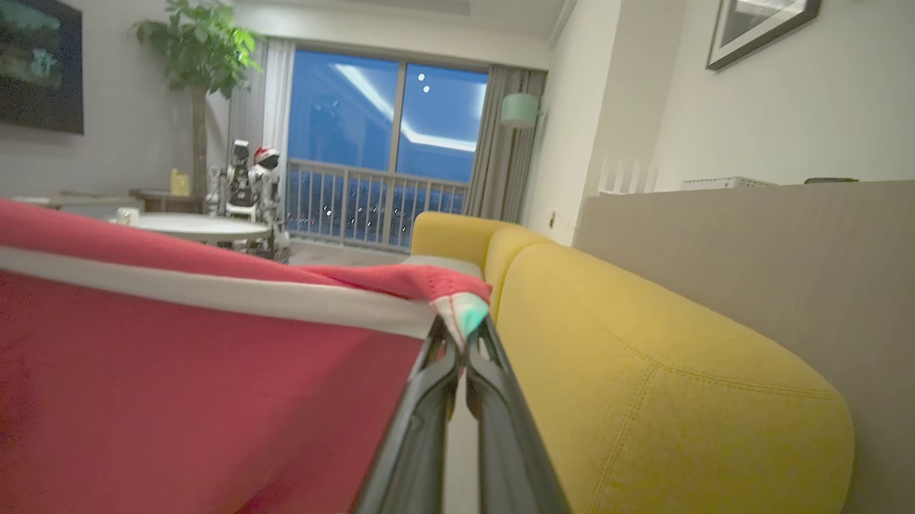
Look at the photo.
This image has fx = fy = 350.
Tell me the width of the mint lamp in the real world. (Unit: m)
Answer: 0.31 m.
The green plant — depth, in m?
Answer: 2.49 m.
Depth estimate for the mint lamp, please. (Unit: m)
Answer: 2.80 m.
What's the camera depth reading for the backrest, in m?
Answer: 0.39 m.
